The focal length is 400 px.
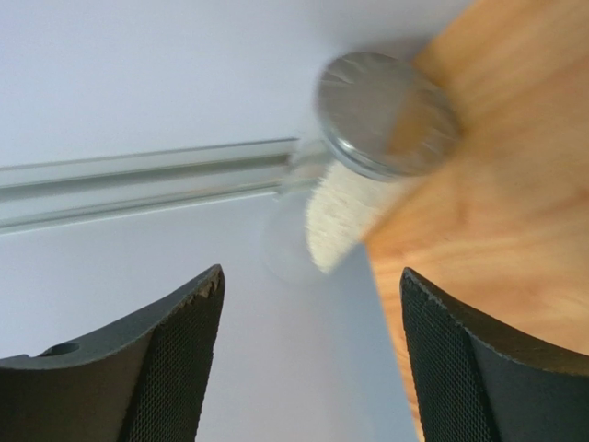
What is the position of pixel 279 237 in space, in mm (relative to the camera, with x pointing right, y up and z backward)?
(-11, -13, -308)

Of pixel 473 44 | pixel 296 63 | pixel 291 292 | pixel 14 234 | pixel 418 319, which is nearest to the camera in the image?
pixel 418 319

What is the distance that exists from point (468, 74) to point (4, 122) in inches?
8.38

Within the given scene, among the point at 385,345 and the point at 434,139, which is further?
the point at 385,345

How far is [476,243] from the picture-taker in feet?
0.606

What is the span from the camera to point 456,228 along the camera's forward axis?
195 millimetres

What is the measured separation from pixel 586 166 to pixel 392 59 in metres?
0.093

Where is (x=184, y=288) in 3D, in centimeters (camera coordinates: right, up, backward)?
(-3.2, -2.0, -12.0)

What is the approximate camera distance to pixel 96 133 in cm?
22.1

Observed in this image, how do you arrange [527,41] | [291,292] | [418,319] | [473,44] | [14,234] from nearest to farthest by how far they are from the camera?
[418,319], [527,41], [473,44], [14,234], [291,292]

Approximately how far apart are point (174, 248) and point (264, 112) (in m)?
0.114

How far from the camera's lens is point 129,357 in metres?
0.073

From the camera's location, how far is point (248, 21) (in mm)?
159

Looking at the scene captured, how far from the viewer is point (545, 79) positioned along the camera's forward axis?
0.463ft

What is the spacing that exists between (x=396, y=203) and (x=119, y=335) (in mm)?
174

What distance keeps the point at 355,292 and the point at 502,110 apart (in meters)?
0.193

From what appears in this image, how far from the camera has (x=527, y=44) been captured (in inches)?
5.69

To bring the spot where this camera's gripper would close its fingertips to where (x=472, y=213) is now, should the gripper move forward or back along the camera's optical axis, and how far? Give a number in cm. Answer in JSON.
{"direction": "forward", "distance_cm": 3.5}

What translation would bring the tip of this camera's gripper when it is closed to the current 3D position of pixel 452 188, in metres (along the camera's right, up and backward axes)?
(0.071, 0.036, -0.043)

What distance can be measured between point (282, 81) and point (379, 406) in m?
0.249

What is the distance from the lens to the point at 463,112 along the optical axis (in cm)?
17.8

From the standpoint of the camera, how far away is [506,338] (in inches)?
3.17

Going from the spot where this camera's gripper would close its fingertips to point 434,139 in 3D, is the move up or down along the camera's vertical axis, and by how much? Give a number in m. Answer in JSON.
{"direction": "up", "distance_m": 0.056}

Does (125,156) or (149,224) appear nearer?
(125,156)

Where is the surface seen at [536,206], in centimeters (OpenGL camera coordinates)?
(9.7, 0.6, -15.4)

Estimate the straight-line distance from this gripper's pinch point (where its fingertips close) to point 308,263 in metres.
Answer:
0.162
